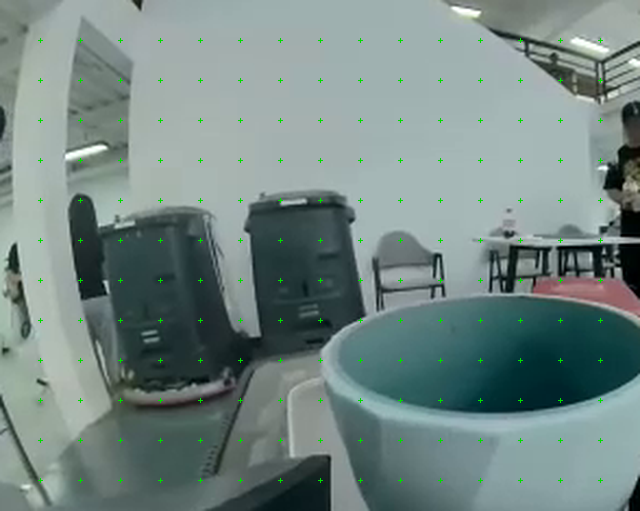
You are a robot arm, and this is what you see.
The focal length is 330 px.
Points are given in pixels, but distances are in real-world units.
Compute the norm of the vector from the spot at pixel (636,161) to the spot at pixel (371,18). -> ~7.2 ft.
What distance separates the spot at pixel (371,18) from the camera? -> ~7.7 ft.
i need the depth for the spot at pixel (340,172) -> ~8.0 ft.
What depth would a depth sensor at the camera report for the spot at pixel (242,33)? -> ~7.9 ft.
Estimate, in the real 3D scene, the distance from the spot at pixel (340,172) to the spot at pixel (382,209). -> ~1.3 ft.
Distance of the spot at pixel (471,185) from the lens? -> ~8.0 ft.
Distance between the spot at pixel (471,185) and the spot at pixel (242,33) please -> ~6.9 ft.
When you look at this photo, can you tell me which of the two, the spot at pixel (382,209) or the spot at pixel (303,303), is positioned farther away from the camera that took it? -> The spot at pixel (382,209).
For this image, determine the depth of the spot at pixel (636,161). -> ~4.3 ft.
